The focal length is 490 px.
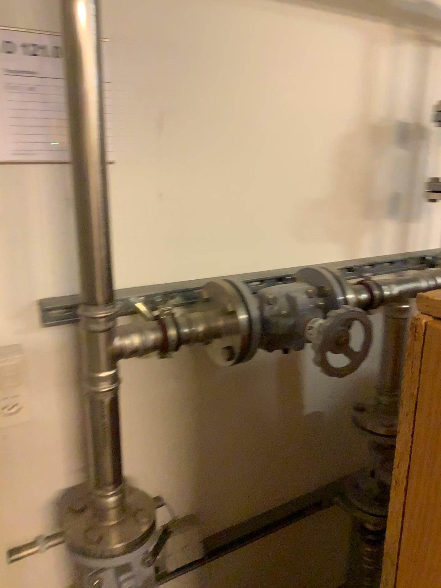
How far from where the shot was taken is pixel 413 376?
0.36 m

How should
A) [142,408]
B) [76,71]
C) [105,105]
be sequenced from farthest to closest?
1. [142,408]
2. [105,105]
3. [76,71]

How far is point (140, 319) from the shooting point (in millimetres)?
837

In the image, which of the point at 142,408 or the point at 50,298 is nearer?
the point at 50,298

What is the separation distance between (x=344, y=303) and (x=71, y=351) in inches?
21.6

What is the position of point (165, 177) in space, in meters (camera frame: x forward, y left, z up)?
(1.00, 0.11, 0.23)

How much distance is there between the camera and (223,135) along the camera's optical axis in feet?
3.43

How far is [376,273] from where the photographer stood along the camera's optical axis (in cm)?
114

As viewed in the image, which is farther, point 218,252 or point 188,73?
point 218,252

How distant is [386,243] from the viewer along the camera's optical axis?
1.37 metres

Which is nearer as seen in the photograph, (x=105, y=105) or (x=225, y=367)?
(x=105, y=105)

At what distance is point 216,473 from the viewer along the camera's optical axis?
125 centimetres

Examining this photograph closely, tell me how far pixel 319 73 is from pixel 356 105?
0.14 meters

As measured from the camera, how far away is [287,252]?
1197 mm

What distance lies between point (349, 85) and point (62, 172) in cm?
72

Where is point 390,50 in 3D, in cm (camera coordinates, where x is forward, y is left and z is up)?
(121, -42, 59)

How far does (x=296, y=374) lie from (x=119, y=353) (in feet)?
2.09

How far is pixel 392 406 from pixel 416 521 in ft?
3.04

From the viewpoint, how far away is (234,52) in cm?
101

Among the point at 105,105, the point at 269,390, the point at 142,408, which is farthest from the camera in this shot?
the point at 269,390

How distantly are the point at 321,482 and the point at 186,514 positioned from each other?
0.46 meters

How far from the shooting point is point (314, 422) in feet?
4.57

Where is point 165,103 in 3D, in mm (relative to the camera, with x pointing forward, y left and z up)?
(965, 107, 363)
